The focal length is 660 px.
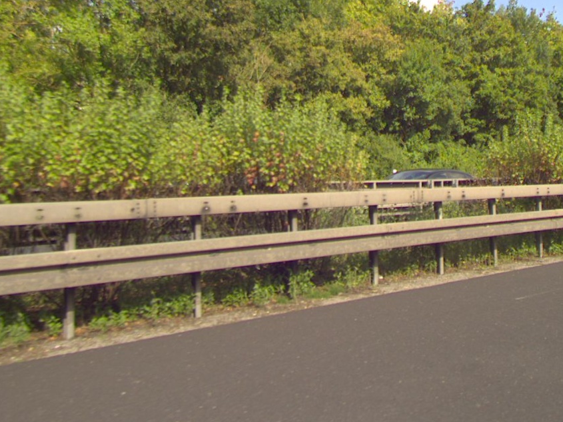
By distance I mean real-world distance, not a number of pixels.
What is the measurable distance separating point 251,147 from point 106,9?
19.5 metres

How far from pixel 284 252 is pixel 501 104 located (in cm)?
3671

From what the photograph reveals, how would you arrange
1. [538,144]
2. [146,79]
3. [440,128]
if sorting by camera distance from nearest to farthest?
[538,144], [146,79], [440,128]

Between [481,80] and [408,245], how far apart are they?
3289 cm

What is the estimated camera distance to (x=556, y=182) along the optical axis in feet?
36.2

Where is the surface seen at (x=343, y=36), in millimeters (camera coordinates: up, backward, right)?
(8830, -34191, 3295)

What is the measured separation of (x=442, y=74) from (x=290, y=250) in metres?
29.9

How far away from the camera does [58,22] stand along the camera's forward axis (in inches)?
927

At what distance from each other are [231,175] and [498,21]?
3704 cm

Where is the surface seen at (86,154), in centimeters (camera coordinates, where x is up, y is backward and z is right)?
(51, -624, -179)

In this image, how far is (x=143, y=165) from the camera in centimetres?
658

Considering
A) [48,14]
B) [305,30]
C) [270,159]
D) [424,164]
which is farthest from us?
[424,164]

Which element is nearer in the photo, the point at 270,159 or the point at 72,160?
the point at 72,160

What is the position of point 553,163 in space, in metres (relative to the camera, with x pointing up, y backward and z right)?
(0.83, -11.78, 4.99)

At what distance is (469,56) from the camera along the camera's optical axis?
39.4m

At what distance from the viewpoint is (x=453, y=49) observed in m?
37.9

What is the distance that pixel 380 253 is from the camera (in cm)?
873

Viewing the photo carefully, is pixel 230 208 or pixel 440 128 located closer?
pixel 230 208

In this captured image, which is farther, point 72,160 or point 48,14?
point 48,14

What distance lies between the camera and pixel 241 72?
28.5 m

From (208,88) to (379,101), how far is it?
31.9 ft

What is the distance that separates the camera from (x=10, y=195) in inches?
237

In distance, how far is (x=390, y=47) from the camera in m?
36.2
